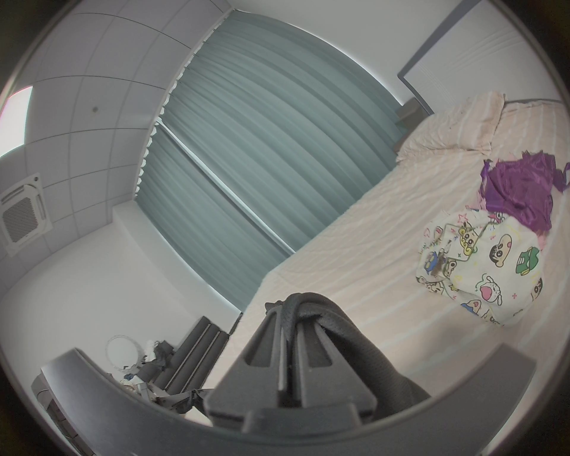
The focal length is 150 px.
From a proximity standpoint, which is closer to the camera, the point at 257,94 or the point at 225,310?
the point at 257,94

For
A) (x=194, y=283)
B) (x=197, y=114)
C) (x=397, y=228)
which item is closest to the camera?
(x=397, y=228)

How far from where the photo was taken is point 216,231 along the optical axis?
1853 mm

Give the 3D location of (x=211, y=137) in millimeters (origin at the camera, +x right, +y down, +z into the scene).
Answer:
(-795, -989, 1426)

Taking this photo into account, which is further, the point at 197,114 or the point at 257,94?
the point at 197,114

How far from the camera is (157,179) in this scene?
180.9 centimetres

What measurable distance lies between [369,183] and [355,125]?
533mm

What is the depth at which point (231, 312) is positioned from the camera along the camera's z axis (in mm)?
2272

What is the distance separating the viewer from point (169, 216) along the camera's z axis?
6.525 ft

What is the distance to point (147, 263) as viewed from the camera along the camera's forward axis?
1.854m

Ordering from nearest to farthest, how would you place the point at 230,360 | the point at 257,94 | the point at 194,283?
the point at 230,360 < the point at 257,94 < the point at 194,283

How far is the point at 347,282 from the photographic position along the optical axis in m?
0.513

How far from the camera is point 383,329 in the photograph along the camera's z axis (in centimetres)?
27.3

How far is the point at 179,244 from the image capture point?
2.144 m

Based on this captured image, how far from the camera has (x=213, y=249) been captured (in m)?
1.988

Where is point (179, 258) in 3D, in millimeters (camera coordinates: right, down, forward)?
(-1740, 501, 2224)

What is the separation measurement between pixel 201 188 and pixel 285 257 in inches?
50.87

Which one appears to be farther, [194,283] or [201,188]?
[194,283]

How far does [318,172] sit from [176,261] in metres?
2.458

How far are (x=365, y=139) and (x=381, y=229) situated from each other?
39.92 inches

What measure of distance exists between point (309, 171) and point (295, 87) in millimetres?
807

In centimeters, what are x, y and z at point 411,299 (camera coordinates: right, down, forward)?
(29.1, 16.2, 27.0)

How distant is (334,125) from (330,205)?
73.4 centimetres
